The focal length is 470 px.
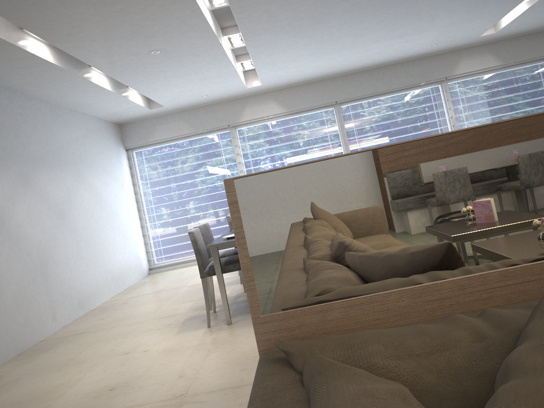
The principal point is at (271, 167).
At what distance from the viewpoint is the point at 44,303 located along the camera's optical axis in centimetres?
464

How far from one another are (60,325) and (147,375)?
8.00ft

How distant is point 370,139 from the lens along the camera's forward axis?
7.64 m

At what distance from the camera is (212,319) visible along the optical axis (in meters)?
3.92

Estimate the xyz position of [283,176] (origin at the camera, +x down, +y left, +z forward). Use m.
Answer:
(0.02, -0.03, 1.08)

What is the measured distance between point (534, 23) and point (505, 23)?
566mm

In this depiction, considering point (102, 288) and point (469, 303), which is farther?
point (102, 288)

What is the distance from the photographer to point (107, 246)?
6.30 meters

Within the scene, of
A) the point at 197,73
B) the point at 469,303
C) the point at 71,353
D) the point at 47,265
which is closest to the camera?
the point at 469,303

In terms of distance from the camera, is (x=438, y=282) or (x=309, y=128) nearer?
(x=438, y=282)

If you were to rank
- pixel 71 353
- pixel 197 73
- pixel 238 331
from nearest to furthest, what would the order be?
pixel 238 331 < pixel 71 353 < pixel 197 73

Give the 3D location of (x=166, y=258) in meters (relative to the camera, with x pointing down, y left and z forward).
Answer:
(1.52, 1.75, 7.79)

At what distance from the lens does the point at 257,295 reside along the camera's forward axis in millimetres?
1072

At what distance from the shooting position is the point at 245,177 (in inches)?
42.6

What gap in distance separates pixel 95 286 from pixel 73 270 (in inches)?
20.7

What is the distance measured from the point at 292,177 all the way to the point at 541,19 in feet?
23.0

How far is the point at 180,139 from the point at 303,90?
2158 mm

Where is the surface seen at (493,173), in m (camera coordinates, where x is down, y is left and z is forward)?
(0.02, -0.49, 1.05)

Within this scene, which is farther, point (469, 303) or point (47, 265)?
point (47, 265)

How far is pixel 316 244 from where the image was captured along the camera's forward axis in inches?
42.0

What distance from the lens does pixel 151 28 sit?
4.00 metres

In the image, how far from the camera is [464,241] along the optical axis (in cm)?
105

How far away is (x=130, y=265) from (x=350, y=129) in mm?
4029
